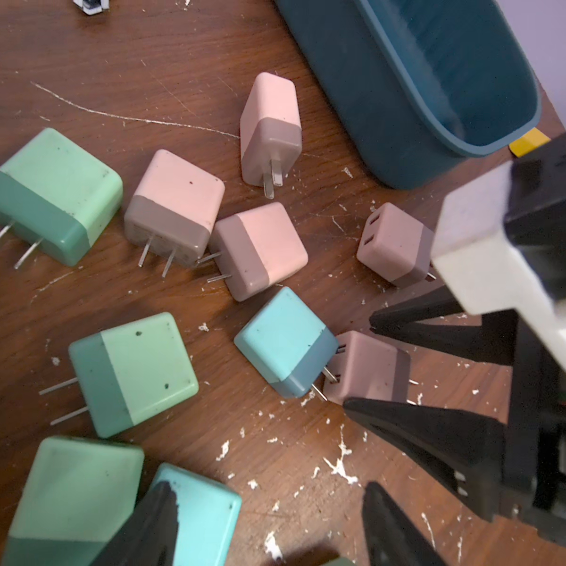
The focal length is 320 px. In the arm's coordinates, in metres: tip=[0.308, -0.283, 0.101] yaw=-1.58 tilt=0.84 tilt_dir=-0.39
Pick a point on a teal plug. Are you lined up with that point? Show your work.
Teal plug: at (203, 510)
Spot straight below the gripper: (205, 455)
Gap right in the image ≈ -0.005 m
Gap up in the image ≈ -0.018 m
Image right, in the arm's axes = (cos(yaw), sin(yaw)) = (cos(-1.58), sin(-1.58)) = (-0.009, -1.000)
Image up, in the arm's axes = (-sin(yaw), cos(yaw)) = (1.000, -0.009)
Move = gap right × image right + gap up × image up = -0.005 × (-0.009, -1.000) + (-0.018) × (1.000, -0.009) = (-0.018, 0.005) m
New position = tip + move = (0.308, -0.283) + (-0.018, 0.005) = (0.290, -0.278) m
Distance to move = √((-0.018)² + 0.005²) = 0.019 m
Lined up (within 0.02 m)? 0.019 < 0.02, so yes
